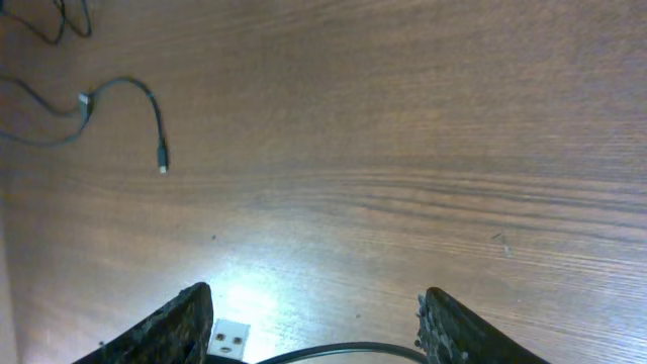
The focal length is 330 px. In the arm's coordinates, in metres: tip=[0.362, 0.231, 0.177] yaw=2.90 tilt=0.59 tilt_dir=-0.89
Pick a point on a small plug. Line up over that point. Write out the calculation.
Small plug: pixel (163, 151)
Spot straight below the gripper: (433, 210)
Offset right in the image: about -0.313 m
Offset up in the image: about 0.044 m
Image right, in the arm's axes = (cos(yaw), sin(yaw)) = (cos(2.90), sin(2.90)) = (-0.971, 0.239)
Image up, in the arm's axes = (-sin(yaw), cos(yaw)) = (-0.239, -0.971)
Move = offset right * image right + offset up * image up = -0.313 * (-0.971, 0.239) + 0.044 * (-0.239, -0.971) = (0.293, -0.118) m
Target = tip + move = (0.362, 0.231) + (0.293, -0.118) = (0.655, 0.113) m
Distance to move = sqrt(0.293^2 + (-0.118)^2) = 0.316 m
Already lined up (within 0.02 m)? 0.316 >= 0.02, so no
